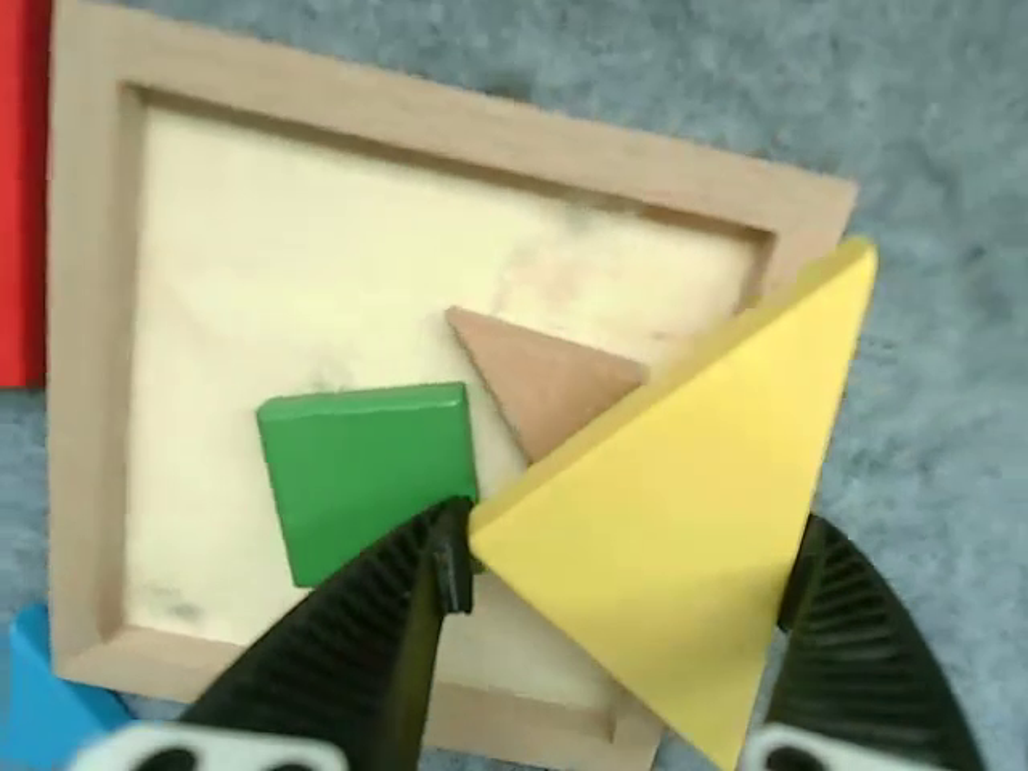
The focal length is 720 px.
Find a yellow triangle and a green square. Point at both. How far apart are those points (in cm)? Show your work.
Yellow triangle: at (648, 537), depth: about 10.6 cm
Green square: at (358, 458), depth: about 12.4 cm
Difference in the image plane: about 4.8 cm
Depth difference = 12.4 - 10.6 = 1.8 cm
Total distance = sqrt(difference in the image plane^2 + depth difference^2) = sqrt(4.8^2 + 1.8^2) = 5.1 cm
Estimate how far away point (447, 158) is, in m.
0.115
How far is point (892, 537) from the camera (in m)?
0.137
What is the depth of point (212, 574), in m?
0.142
